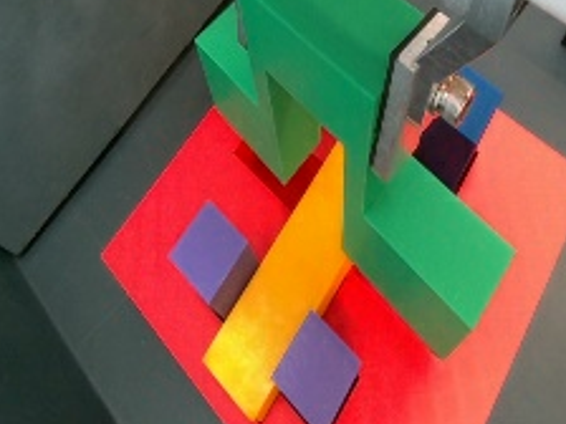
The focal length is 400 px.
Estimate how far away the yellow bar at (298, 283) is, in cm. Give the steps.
Physical size ≈ 3.9 cm
Opposite edges: (263, 263), (329, 301)
Size in the image = √((329 - 263)² + (301 - 263)²) = 76 px
Distance = focal length × physical size / size in the image = 400 × 3.9 / 76 = 20.5 cm
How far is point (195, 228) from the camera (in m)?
0.204
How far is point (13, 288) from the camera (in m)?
0.303
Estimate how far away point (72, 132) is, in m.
0.332
